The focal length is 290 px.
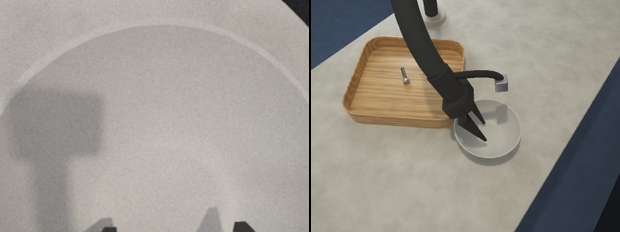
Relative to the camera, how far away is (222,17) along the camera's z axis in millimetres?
160

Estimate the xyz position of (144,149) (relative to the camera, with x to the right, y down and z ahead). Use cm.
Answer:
(-0.4, 1.5, 13.0)

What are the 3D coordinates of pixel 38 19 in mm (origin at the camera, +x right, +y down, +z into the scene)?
(-58, -49, 131)

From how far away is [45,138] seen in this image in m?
0.103

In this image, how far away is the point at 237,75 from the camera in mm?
119

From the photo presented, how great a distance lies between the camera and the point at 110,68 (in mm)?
107

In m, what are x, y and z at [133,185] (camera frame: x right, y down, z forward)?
(-0.009, 0.031, 0.125)

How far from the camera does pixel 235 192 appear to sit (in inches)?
5.39

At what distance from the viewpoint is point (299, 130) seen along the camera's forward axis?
11.9cm

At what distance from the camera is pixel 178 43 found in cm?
10.8

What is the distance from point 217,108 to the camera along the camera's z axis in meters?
0.130

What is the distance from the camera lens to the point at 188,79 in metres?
0.122
